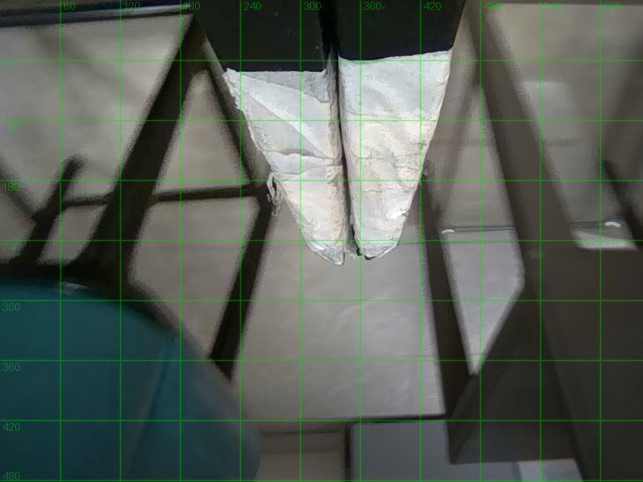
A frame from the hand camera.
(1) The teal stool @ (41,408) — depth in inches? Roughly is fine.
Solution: Looks like 15 inches.
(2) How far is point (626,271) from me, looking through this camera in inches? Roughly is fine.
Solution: Depth: 15 inches.
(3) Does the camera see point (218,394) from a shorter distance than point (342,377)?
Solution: yes
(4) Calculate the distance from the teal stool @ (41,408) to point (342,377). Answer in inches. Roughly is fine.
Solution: Close to 62 inches.
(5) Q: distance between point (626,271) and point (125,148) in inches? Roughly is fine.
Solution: About 37 inches, straight-line.
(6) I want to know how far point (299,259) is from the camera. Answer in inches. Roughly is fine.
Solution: 53 inches or so.
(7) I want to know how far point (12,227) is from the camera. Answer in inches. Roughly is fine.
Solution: I'd estimate 50 inches.
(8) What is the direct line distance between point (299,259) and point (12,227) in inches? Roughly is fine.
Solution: 25 inches
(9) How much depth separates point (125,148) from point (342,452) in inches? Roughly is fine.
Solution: 44 inches more distance.
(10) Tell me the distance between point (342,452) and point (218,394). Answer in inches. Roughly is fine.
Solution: They're about 70 inches apart.
